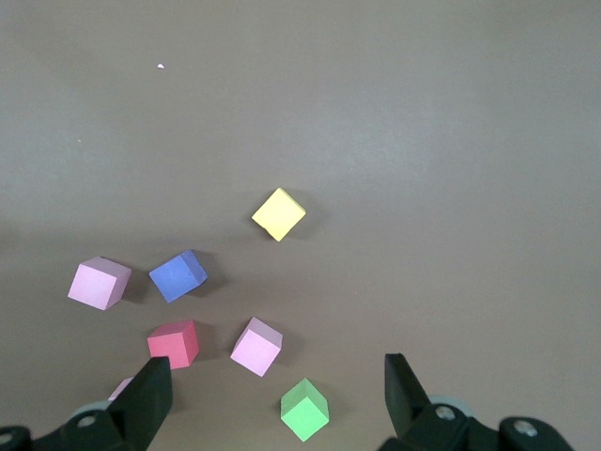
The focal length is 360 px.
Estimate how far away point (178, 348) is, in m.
0.59
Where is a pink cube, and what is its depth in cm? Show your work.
Pixel: (257, 347)
Opposite edges: (245, 367), (270, 327)
Apparent span = √((270 - 245)² + (367 - 327)²) = 47 px
True span ≈ 7.6 cm
Depth = focal length · true span / apparent span = 360 · 7.6 / 47 = 58.2 cm
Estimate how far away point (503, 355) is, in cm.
65.4
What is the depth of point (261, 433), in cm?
67.4
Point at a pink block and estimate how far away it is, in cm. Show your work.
Pixel: (100, 279)
Opposite edges: (76, 274), (123, 292)
Apparent span = √((123 - 76)² + (292 - 274)²) = 50 px
True span ≈ 7.9 cm
Depth = focal length · true span / apparent span = 360 · 7.9 / 50 = 56.9 cm
